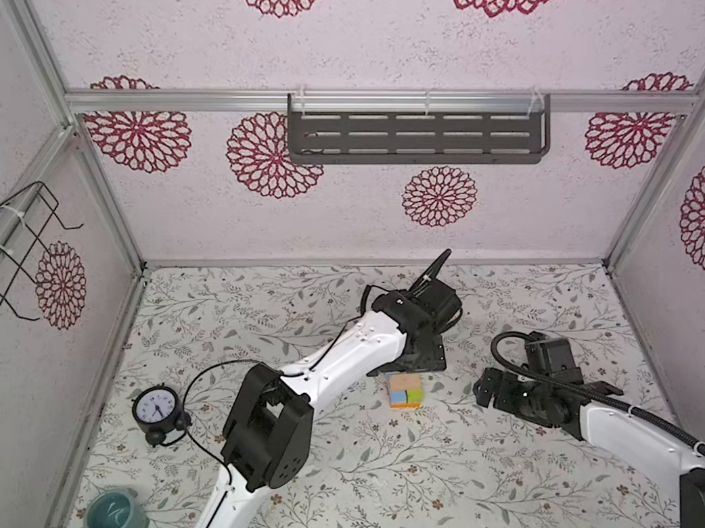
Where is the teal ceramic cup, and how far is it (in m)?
(112, 516), 0.842 m
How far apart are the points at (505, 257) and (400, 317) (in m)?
0.700
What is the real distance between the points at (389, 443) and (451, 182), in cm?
58.8
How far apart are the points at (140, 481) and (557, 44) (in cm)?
106.8
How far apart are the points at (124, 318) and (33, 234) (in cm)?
39.5
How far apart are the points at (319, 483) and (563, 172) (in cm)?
82.8
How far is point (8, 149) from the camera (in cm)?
82.1
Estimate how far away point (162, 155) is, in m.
1.054
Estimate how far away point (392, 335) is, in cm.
65.1
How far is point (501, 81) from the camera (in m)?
0.942
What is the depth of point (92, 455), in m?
0.933
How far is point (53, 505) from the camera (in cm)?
91.4
